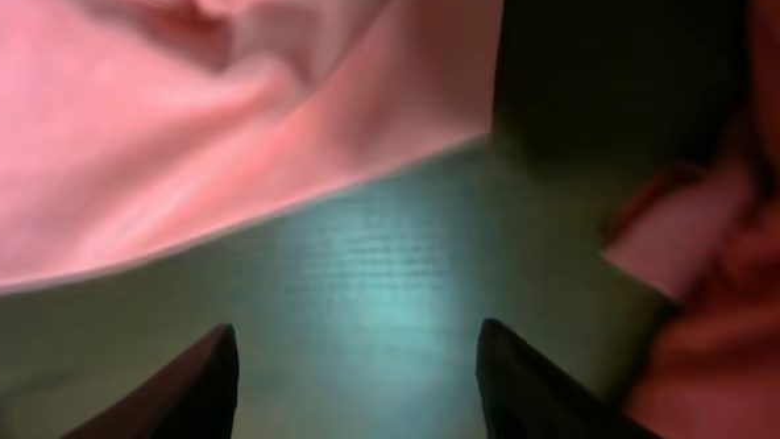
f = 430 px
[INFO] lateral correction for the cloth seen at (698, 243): 9.6cm right
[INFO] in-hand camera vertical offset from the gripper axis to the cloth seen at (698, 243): 1.1cm up
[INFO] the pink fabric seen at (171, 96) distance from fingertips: 10.6cm
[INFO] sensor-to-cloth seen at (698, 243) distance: 11.9cm
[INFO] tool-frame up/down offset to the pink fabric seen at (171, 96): 4.3cm up
